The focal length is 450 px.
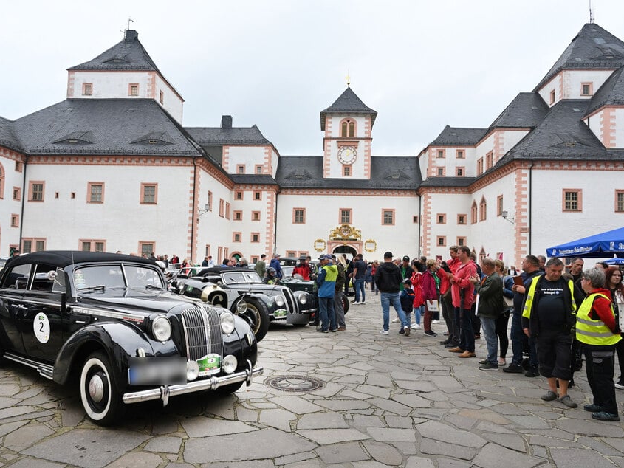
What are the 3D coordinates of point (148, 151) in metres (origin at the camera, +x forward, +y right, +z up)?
(29.18, -10.66, 5.35)

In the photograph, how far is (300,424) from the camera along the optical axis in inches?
182

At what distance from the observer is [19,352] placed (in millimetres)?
5829

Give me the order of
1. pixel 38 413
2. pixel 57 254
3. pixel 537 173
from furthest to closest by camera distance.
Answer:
pixel 537 173
pixel 57 254
pixel 38 413

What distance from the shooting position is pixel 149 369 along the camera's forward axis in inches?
171

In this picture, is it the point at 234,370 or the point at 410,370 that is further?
the point at 410,370

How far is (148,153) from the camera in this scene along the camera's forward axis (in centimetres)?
2907

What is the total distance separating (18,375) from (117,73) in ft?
115

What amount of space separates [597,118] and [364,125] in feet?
62.2

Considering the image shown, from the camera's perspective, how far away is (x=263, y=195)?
40.1 m

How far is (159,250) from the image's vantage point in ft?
96.0

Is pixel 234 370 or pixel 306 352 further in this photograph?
pixel 306 352

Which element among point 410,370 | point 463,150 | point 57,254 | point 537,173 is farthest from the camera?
point 463,150

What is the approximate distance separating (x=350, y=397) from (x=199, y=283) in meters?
6.34

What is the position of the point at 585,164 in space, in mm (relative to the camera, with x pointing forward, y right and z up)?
(28390, 16846, 4249)

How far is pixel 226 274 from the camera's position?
11.2 metres

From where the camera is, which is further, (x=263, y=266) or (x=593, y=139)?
(x=593, y=139)

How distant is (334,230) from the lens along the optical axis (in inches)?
1585

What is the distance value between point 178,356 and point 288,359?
11.2ft

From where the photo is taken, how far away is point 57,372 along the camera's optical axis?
190 inches

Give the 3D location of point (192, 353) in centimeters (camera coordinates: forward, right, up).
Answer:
(467, -124, -124)

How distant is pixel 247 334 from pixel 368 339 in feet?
16.5

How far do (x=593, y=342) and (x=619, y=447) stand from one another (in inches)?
46.2
